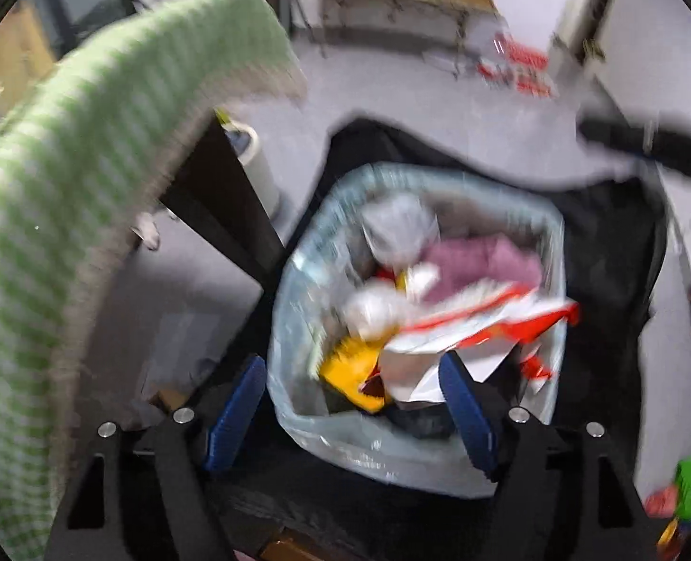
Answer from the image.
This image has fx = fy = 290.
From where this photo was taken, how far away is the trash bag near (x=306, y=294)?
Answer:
I'd estimate 22.2 cm.
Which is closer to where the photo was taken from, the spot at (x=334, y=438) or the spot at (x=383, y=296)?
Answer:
Pretty sure it's the spot at (x=334, y=438).
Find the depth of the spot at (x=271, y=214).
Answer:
Around 83.8 cm.
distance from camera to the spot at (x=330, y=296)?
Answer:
Maybe 23.5 cm.
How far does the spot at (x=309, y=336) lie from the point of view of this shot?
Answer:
Approximately 21.3 cm.
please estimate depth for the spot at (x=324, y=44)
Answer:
Roughly 145.6 cm.
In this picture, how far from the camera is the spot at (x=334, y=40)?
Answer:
Depth: 147.9 cm.
